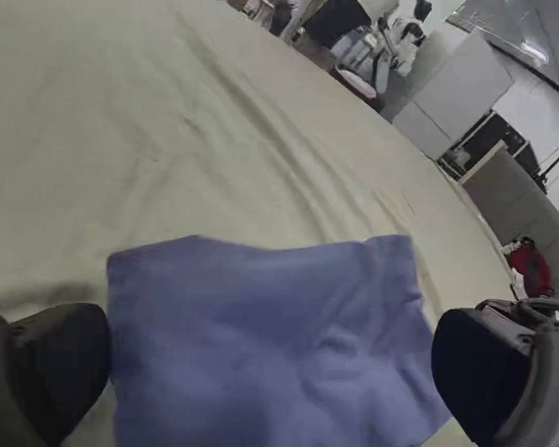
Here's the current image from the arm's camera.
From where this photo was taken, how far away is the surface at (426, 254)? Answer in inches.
18.8 inches
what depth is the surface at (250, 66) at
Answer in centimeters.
50.5 centimeters
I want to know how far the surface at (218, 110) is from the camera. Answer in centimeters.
33.2 centimeters
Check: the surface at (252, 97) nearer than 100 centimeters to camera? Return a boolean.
true
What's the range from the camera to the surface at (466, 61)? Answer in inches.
105.6 inches
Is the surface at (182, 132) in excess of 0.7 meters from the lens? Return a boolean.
false
